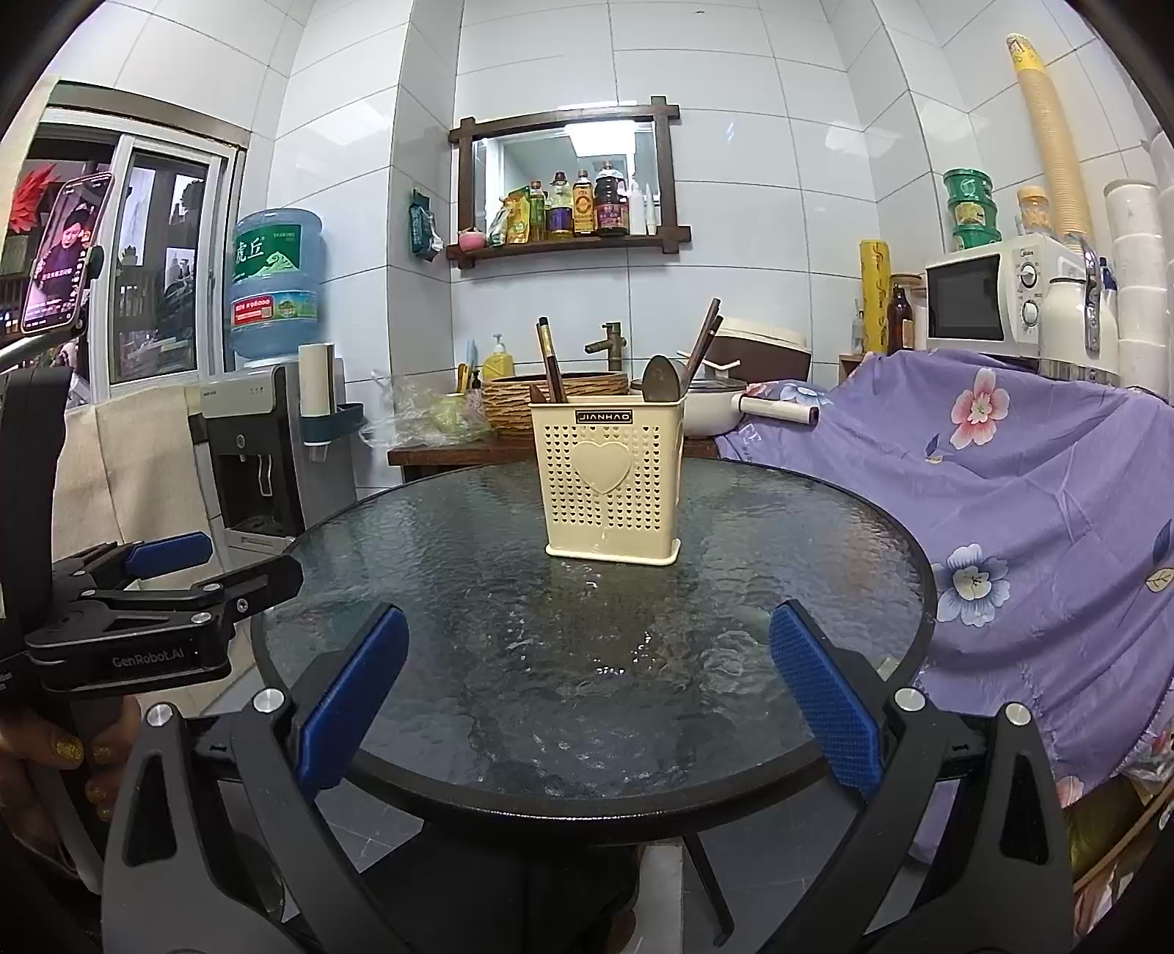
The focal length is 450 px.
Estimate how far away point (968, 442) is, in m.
0.600
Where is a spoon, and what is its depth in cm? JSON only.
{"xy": [662, 382], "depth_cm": 40.7}
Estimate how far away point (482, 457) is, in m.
1.034
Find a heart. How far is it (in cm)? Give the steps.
Position in the image: (601, 465)
Opposite edges: (574, 468), (629, 468)
Apparent size = 629 − 574 = 55 px
Real size ≈ 5.3 cm
Depth = focal length × real size / apparent size = 450 × 5.3 / 55 = 43.4 cm
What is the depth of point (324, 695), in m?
0.073
